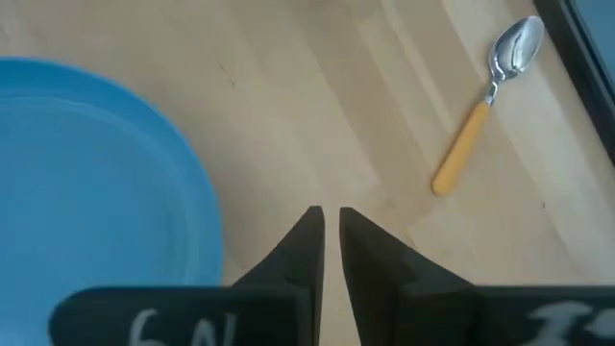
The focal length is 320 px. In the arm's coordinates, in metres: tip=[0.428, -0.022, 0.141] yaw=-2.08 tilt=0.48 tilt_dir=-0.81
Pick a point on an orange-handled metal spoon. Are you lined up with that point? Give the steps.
Orange-handled metal spoon: pixel (515, 47)
Where the gripper would land: (293, 213)
Gap right in the image ≈ 0.206 m
Gap up in the image ≈ 0.155 m
Image right, in the arm's axes = (cos(yaw), sin(yaw)) = (cos(-2.08), sin(-2.08)) = (-0.487, -0.873)
Image up, in the arm's axes = (-sin(yaw), cos(yaw)) = (0.873, -0.487)
Move = gap right × image right + gap up × image up = 0.206 × (-0.487, -0.873) + 0.155 × (0.873, -0.487) = (0.035, -0.255) m
New position = tip + move = (0.428, -0.022) + (0.035, -0.255) = (0.463, -0.277) m
Distance to move = √(0.035² + (-0.255)²) = 0.257 m
Lined up (within 0.02 m)? 0.257 ≥ 0.02, so no
